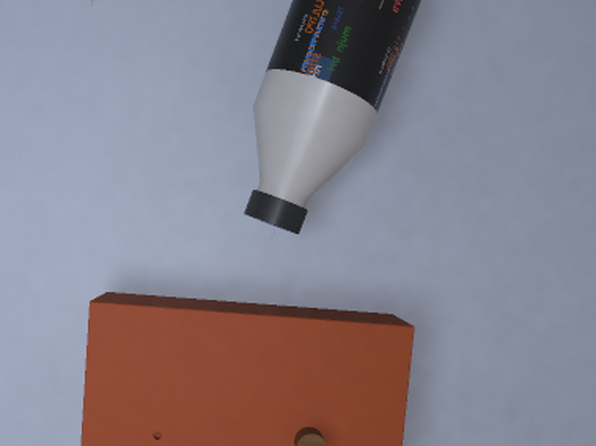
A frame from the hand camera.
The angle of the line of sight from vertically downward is 6°.
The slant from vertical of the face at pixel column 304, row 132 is 63°.
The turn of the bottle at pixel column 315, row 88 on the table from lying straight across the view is 69°.
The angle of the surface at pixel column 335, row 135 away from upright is 54°.
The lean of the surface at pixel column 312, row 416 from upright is 90°.
